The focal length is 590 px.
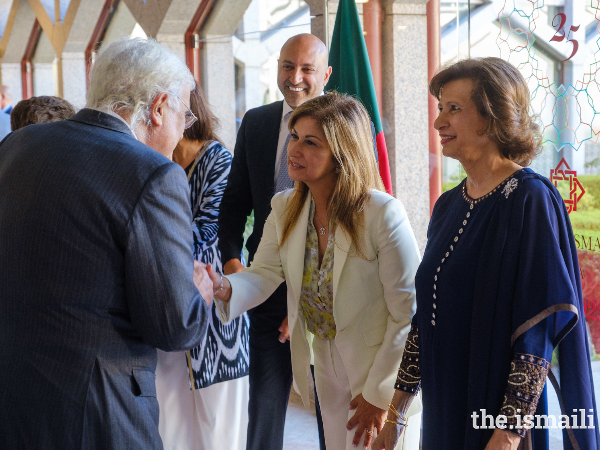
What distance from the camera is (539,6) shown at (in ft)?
8.59

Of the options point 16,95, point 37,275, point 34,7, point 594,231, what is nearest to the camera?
point 37,275

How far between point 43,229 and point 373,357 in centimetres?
111

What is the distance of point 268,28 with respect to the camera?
193 inches

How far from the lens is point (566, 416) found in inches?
58.5

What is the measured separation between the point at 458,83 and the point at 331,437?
126 centimetres

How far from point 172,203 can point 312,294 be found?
2.52ft

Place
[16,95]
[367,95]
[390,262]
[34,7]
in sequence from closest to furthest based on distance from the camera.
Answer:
[390,262] < [367,95] < [34,7] < [16,95]

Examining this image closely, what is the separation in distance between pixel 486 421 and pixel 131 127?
1182 mm

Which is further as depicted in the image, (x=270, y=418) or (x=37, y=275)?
(x=270, y=418)

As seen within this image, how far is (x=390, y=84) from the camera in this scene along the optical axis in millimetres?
3585

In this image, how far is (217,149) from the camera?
281 centimetres

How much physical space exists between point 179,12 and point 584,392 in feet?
16.4

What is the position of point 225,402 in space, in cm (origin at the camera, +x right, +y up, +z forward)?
(-34, -81, 272)

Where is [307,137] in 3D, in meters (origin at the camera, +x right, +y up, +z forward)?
(0.03, 0.30, 2.05)

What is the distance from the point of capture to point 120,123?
1.53 metres

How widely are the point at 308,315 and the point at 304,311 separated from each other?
2 centimetres

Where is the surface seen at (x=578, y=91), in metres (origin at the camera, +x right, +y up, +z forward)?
(1.14, 0.55, 2.43)

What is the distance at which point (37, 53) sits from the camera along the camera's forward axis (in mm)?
11251

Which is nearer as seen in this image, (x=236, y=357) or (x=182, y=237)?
(x=182, y=237)

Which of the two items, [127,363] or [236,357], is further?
[236,357]

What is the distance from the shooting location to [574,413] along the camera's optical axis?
1478 mm

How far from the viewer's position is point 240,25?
17.6 ft
